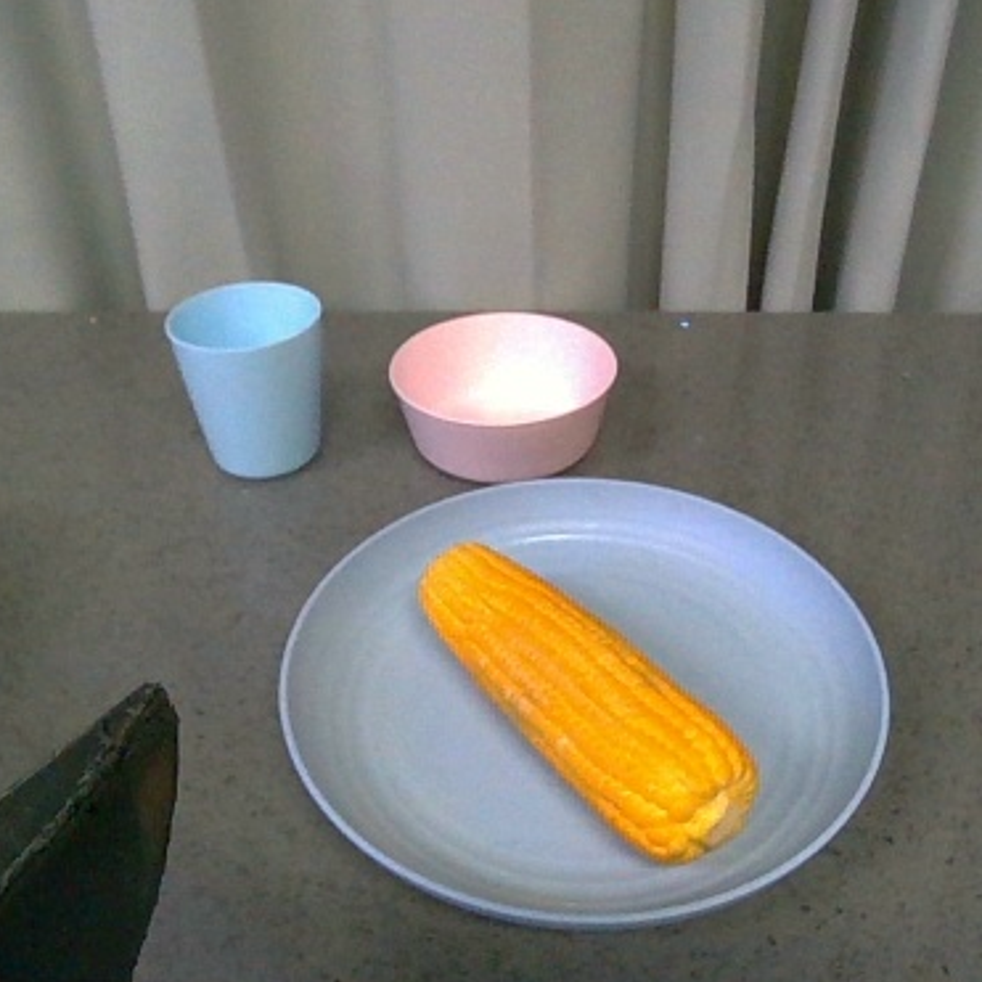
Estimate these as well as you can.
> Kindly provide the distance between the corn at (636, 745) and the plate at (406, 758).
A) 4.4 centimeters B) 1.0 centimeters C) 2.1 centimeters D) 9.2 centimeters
D
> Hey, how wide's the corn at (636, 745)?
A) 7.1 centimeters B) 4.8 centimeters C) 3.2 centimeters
B
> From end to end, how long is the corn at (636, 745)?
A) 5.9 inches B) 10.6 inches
A
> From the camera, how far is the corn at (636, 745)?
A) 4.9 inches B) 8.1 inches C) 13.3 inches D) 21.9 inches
C
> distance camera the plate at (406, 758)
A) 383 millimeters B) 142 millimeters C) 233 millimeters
A
